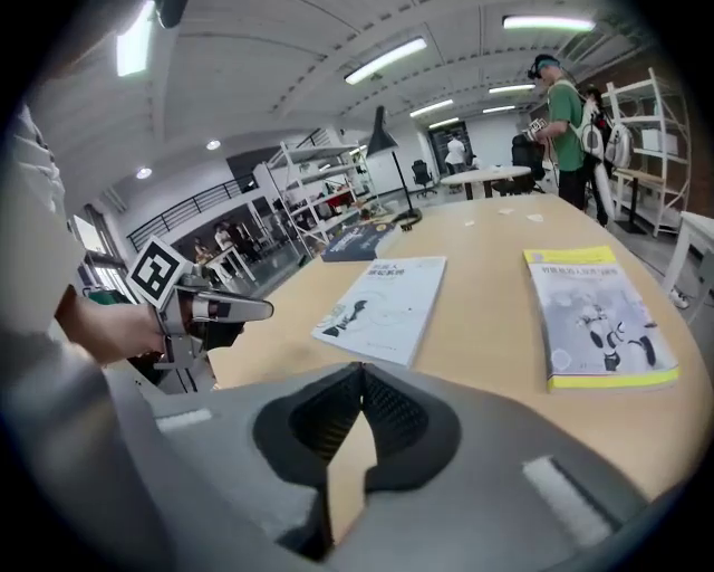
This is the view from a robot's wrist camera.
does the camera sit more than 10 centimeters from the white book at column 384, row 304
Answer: Yes.
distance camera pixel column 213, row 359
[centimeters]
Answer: 33.7 centimeters.
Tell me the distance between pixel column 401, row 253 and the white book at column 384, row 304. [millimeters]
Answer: 213 millimeters.
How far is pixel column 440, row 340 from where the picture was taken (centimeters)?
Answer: 20.0 centimeters.
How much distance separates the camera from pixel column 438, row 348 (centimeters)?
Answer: 19.1 centimeters.
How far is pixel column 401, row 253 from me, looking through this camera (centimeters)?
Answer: 44.6 centimeters.
